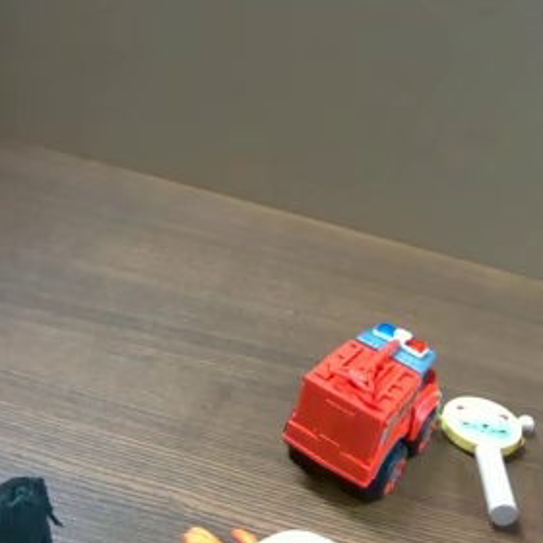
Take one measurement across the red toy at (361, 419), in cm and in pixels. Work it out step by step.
Actual span ≈ 8.5 cm
Edges: (334, 474), (406, 330)
Span in the image = √((406 - 334)² + (474 - 330)²) = 161 px
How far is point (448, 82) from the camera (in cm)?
55.2
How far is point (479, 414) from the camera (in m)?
0.401
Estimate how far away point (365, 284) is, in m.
0.539
